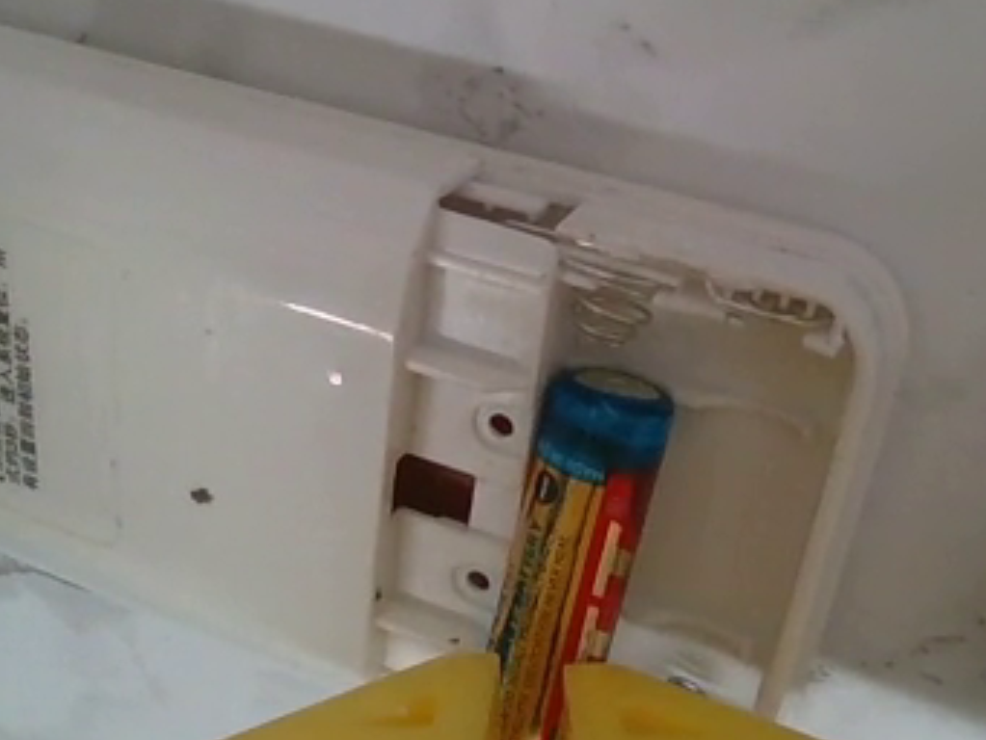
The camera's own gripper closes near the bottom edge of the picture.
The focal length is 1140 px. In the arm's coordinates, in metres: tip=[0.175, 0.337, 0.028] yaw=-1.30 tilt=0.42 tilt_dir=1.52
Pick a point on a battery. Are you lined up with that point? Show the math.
Battery: at (579, 541)
Spot straight below the gripper: (607, 599)
Error right in the image: about 0.003 m
Error up in the image: about 0.016 m
Image right, in the arm's axes = (cos(yaw), sin(yaw)) = (cos(-1.30), sin(-1.30)) = (0.267, -0.964)
Image up, in the arm's axes = (-sin(yaw), cos(yaw)) = (0.964, 0.267)
Move = error right * image right + error up * image up = 0.003 * (0.267, -0.964) + 0.016 * (0.964, 0.267) = (0.016, 0.001) m
Goal = tip + move = (0.175, 0.337) + (0.016, 0.001) = (0.191, 0.338) m
Distance to move = sqrt(0.016^2 + 0.001^2) = 0.016 m
Lined up (within 0.02 m)? 0.016 < 0.02, so yes
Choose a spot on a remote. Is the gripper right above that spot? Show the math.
Remote: at (93, 296)
Spot straight below the gripper: (607, 599)
Error right in the image: about -0.040 m
Error up in the image: about 0.031 m
Image right, in the arm's axes = (cos(yaw), sin(yaw)) = (cos(-1.30), sin(-1.30)) = (0.267, -0.964)
Image up, in the arm's axes = (-sin(yaw), cos(yaw)) = (0.964, 0.267)
Move = error right * image right + error up * image up = -0.040 * (0.267, -0.964) + 0.031 * (0.964, 0.267) = (0.019, 0.047) m
Goal = tip + move = (0.175, 0.337) + (0.019, 0.047) = (0.194, 0.384) m
Distance to move = sqrt(0.019^2 + 0.047^2) = 0.051 m
Lined up (within 0.02 m)? 0.051 >= 0.02, so no
